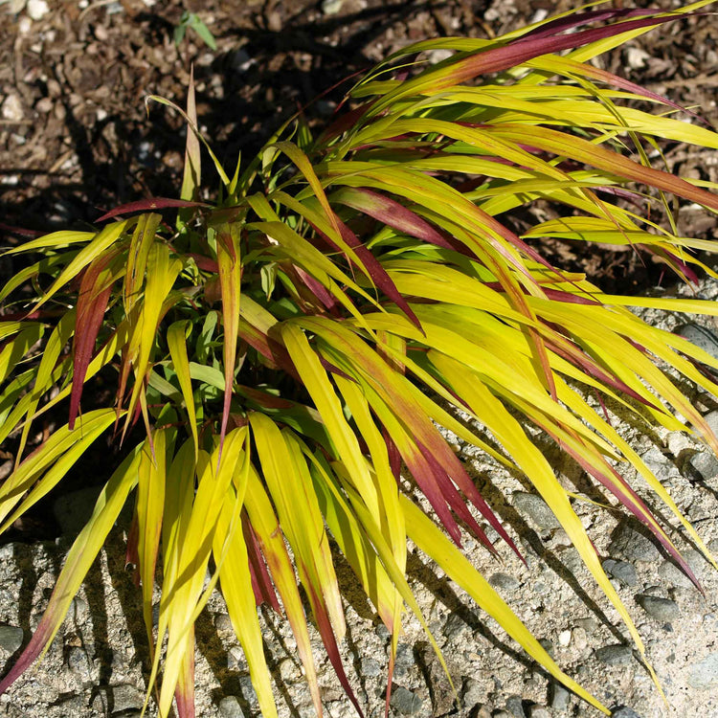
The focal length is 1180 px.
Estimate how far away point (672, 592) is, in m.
0.569
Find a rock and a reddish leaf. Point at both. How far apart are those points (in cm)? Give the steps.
Rock: at (632, 544), depth ~ 58.2 cm
Reddish leaf: at (89, 325), depth ~ 52.4 cm
Offset across the image ~ 27.7 cm
Depth offset = 58.2 - 52.4 = 5.8 cm
Distance = sqrt(offset across the image**2 + depth offset**2) = sqrt(27.7**2 + 5.8**2) = 28.3 cm
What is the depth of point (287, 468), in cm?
53.8
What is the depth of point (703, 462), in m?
0.613
